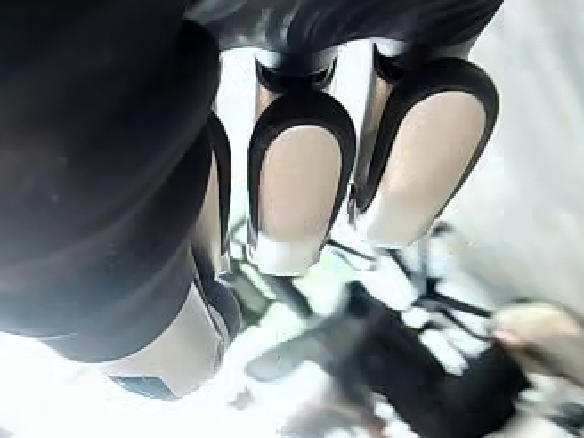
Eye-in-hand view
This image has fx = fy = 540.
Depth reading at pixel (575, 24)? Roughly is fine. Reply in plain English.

102 cm.

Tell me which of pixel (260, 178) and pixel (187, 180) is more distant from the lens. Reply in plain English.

Pixel (260, 178) is deeper.

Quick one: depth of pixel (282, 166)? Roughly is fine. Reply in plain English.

Somewhere near 10 cm.

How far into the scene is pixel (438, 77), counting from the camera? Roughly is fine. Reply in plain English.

Depth: 9 cm.

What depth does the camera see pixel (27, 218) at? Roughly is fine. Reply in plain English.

I'd estimate 6 cm.

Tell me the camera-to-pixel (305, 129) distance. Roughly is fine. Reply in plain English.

9 cm or so.

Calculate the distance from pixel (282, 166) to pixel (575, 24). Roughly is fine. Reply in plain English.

That's roughly 109 cm.

